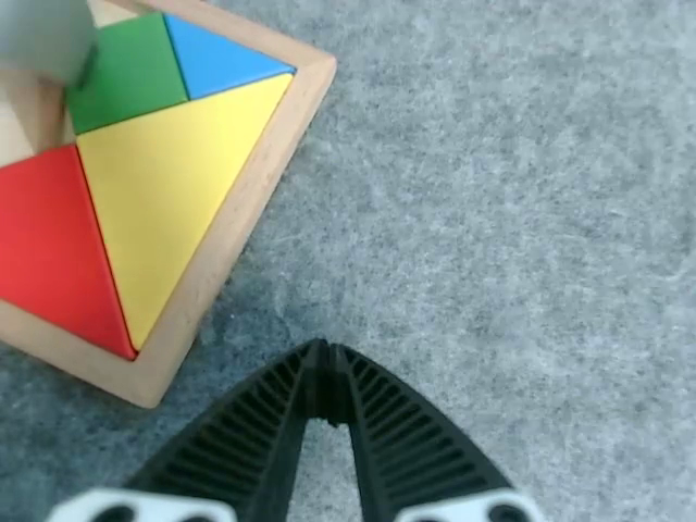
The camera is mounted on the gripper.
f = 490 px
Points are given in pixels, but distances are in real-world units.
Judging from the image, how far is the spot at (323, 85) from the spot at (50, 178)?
That's roughly 8.5 centimetres.
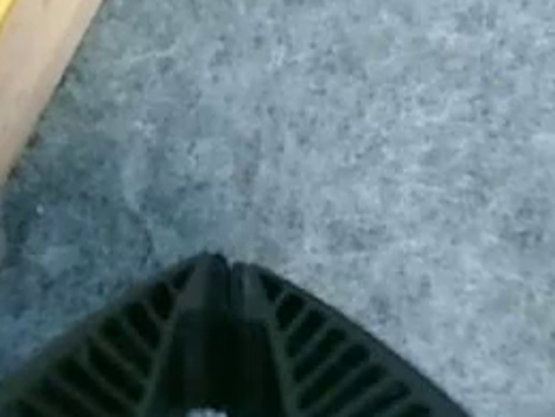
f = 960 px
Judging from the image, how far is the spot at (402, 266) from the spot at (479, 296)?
That's roughly 1.2 centimetres.
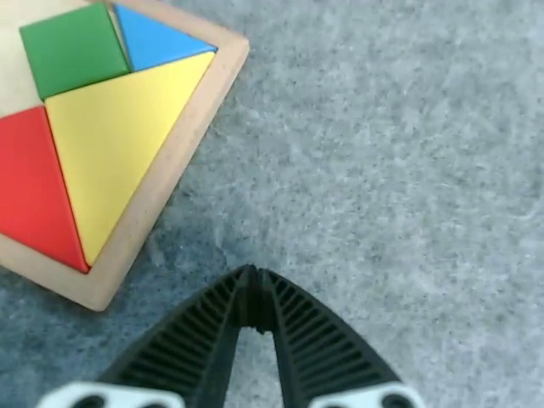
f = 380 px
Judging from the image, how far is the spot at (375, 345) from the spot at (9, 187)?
That's roughly 14.2 centimetres.
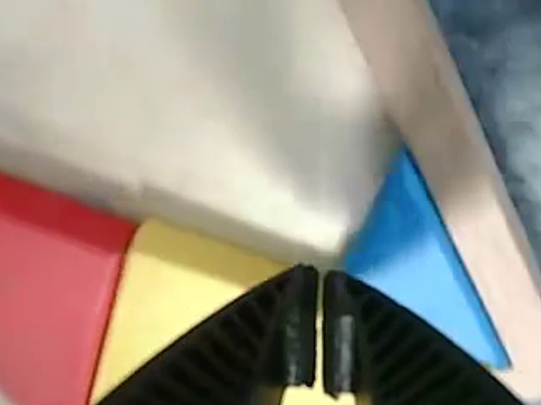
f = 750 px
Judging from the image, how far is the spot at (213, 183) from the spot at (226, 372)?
That's roughly 3.9 centimetres.
